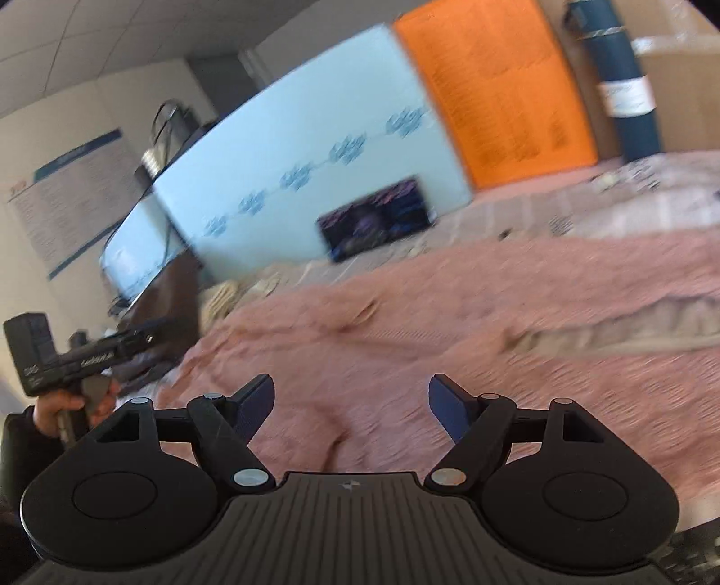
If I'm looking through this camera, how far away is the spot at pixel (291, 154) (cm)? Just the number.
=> 43.5
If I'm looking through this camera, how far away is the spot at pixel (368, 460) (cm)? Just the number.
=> 17.4
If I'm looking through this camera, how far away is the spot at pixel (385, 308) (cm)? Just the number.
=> 28.2
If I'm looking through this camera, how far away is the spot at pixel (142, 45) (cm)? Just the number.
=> 185.2
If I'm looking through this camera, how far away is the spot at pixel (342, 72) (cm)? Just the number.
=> 35.8
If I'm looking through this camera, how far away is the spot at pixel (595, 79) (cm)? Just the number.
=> 26.1
